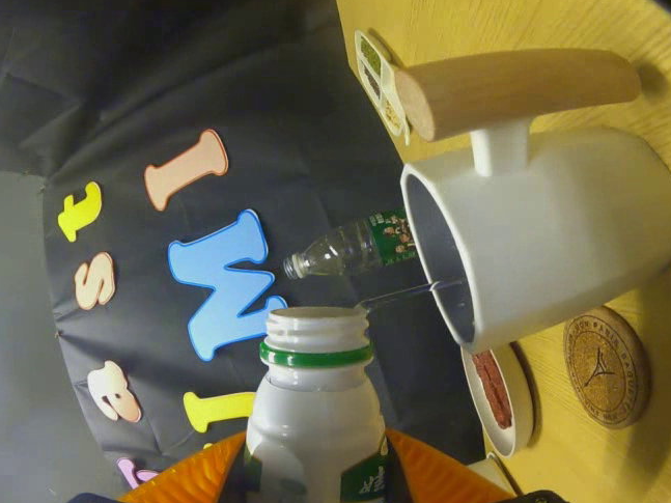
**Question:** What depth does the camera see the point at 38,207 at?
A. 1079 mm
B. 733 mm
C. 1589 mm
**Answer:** A

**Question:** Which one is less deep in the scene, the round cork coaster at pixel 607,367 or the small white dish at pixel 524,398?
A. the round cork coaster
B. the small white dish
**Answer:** A

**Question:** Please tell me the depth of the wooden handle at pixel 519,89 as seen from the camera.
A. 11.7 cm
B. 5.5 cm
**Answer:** B

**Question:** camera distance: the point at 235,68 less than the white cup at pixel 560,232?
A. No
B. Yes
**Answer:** A

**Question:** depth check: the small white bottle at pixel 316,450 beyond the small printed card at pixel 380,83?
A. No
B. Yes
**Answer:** A

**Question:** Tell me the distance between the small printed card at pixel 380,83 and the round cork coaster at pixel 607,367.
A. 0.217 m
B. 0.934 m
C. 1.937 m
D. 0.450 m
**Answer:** D

